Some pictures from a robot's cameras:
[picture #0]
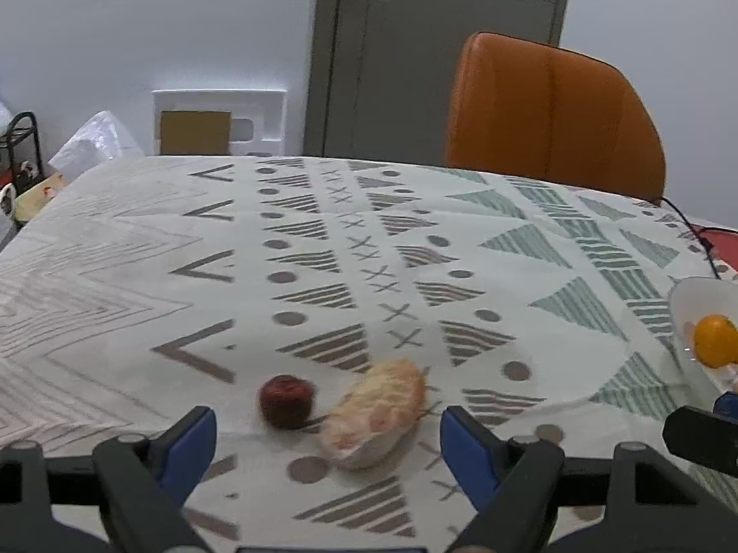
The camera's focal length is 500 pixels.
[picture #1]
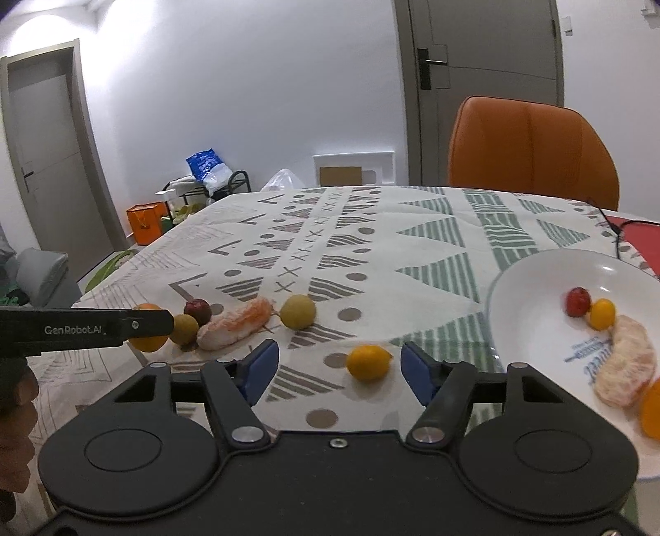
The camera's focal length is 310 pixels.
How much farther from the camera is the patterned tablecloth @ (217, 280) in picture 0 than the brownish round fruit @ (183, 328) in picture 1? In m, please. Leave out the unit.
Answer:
0.08
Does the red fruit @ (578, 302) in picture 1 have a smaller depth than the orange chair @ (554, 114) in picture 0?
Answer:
Yep
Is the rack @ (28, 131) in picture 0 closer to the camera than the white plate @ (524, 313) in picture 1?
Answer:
Nope
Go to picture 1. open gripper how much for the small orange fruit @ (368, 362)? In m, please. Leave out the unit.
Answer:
0.03
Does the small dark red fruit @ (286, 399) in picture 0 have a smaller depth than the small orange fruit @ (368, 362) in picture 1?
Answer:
Nope
